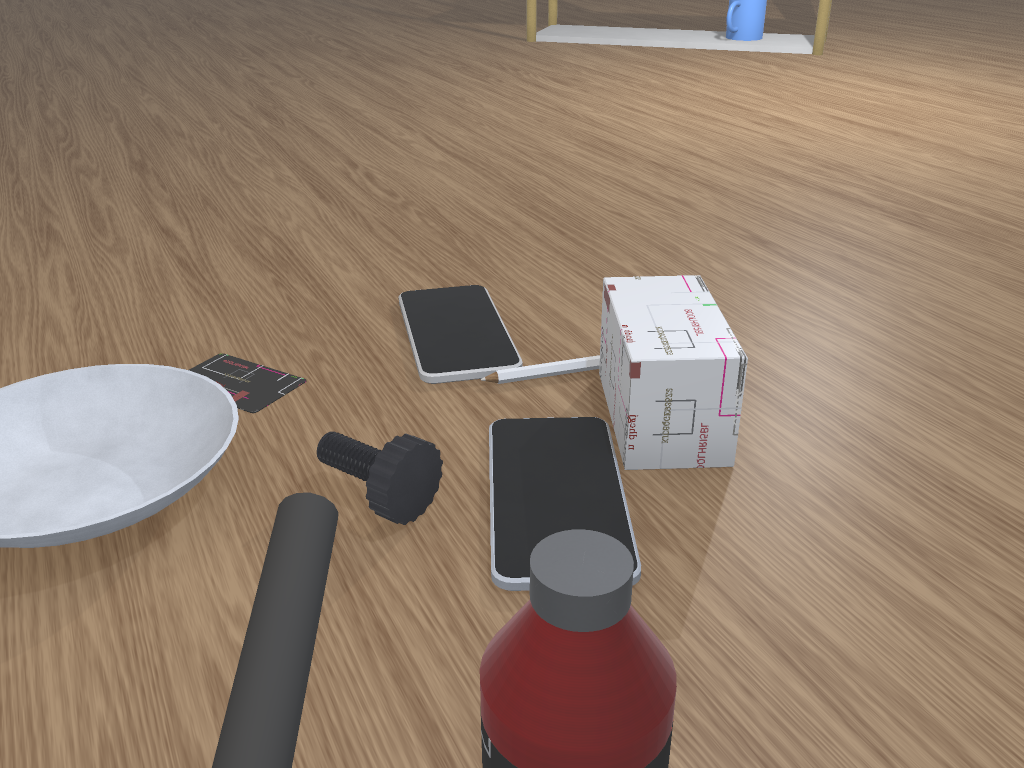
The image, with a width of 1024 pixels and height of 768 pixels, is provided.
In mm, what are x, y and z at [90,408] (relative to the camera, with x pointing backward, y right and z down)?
(-605, -271, 16)

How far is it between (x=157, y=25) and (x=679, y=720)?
2253 mm

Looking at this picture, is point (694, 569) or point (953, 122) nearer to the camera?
point (694, 569)

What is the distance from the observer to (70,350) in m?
0.714

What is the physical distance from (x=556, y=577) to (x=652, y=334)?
1.029 ft

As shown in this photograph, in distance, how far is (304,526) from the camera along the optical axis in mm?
321

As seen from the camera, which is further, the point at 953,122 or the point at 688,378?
the point at 953,122

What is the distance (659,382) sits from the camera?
21.18 inches

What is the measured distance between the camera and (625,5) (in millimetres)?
2476

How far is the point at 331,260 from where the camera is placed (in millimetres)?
875

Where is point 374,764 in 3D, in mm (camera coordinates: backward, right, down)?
(-382, -56, 155)

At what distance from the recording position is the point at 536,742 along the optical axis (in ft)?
0.881

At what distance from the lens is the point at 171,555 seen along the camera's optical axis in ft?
1.638

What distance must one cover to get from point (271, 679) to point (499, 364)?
0.413m

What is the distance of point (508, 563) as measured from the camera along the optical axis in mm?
479

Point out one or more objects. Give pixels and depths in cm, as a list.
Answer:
- bolt [388,472]: 49.6 cm
- bottle [577,667]: 26.7 cm

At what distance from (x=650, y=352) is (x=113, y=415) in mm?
344
